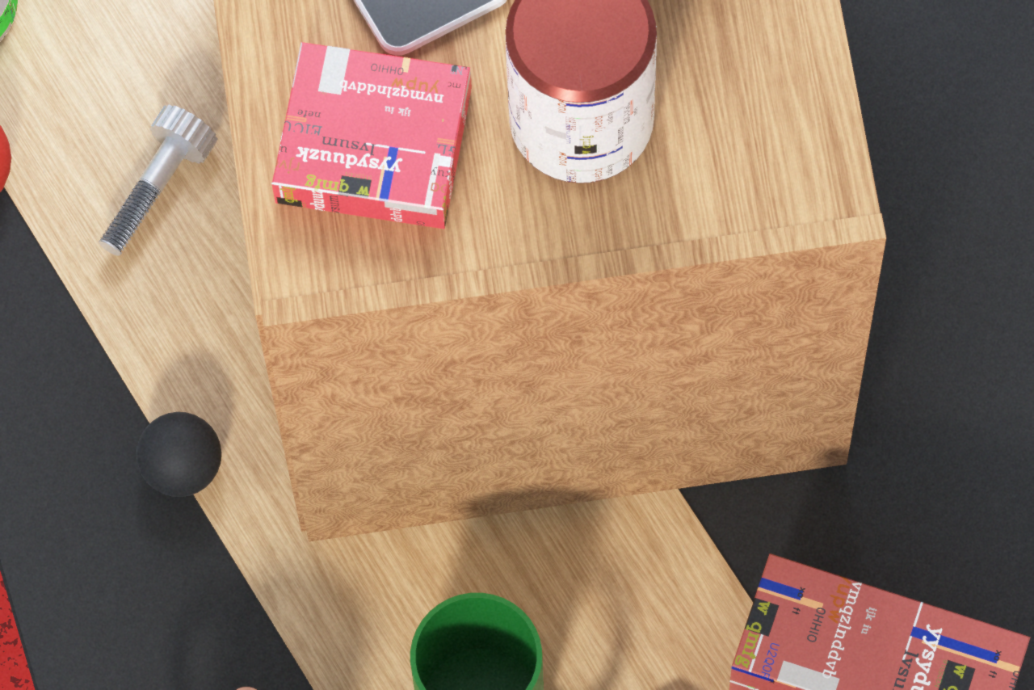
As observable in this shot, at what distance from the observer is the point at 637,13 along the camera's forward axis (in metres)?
2.044

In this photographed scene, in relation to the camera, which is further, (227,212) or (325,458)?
(227,212)

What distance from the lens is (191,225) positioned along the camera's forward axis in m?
2.510

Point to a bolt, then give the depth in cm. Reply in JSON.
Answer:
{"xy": [174, 148], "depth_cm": 249.9}

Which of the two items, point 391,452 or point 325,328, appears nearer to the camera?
point 325,328

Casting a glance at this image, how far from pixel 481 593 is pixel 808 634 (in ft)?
0.596

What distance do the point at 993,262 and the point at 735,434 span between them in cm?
22.6

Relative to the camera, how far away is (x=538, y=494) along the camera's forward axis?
7.935ft

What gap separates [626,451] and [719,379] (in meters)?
0.110

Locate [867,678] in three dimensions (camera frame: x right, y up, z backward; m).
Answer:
(0.192, -0.183, -2.300)

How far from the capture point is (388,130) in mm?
2115

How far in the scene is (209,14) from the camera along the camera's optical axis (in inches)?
100.73

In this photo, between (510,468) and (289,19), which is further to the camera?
(510,468)

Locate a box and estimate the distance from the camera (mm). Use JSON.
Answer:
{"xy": [372, 135], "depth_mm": 2114}

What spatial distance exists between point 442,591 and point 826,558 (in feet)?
0.735

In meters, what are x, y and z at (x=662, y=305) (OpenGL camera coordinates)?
(0.075, 0.021, -2.161)

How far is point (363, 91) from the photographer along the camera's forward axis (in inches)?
83.55

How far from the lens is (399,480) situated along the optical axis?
7.742 ft

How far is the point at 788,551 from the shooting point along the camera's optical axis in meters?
2.434
